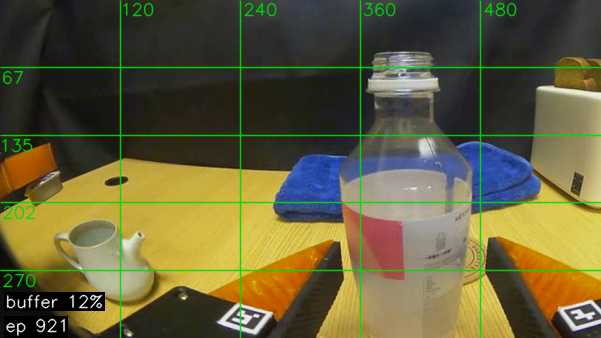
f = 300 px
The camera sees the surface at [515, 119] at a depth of four hundred twelve millimetres.
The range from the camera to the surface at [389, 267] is one hundred eleven millimetres.
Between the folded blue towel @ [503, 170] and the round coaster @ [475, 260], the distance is one hundred seventy-seven millimetres.
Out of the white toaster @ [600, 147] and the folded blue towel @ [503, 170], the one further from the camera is the folded blue towel.
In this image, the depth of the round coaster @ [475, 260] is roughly two hundred twenty-three millimetres.
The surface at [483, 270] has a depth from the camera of two hundred seven millimetres.
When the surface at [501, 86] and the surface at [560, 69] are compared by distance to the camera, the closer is the surface at [560, 69].
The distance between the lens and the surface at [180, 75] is five hundred thirty-two millimetres.
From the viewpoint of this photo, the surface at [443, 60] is four hundred six millimetres away.
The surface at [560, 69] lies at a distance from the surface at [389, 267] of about four hundred twenty millimetres.
